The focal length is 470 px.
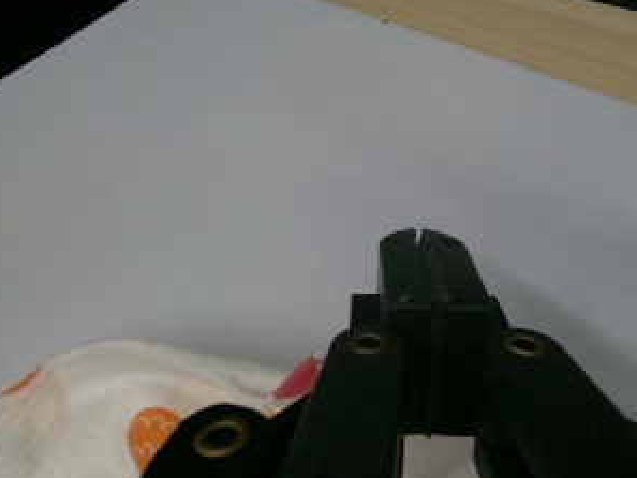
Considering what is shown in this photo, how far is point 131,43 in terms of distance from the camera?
0.324m

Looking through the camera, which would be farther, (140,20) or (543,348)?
(140,20)

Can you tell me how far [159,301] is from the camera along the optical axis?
19.4cm

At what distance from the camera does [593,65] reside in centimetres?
23.3

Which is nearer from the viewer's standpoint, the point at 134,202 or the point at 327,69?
the point at 134,202

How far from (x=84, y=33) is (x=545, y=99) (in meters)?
0.317

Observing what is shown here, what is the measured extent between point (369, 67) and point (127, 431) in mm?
197

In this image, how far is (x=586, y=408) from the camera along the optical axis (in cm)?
5.4

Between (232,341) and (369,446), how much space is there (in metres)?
0.126

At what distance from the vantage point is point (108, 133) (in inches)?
10.66

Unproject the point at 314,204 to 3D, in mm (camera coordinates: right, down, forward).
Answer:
(-1, -15, 200)

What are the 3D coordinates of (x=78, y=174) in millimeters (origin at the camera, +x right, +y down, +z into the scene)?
(-124, -34, 257)

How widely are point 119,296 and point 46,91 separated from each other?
0.189 metres

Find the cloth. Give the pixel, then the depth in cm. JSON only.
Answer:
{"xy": [78, 404], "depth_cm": 14.9}

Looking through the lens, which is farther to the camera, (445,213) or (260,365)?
(445,213)

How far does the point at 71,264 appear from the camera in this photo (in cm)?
21.9

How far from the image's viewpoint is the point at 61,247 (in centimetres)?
22.8

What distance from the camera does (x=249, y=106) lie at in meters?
0.252
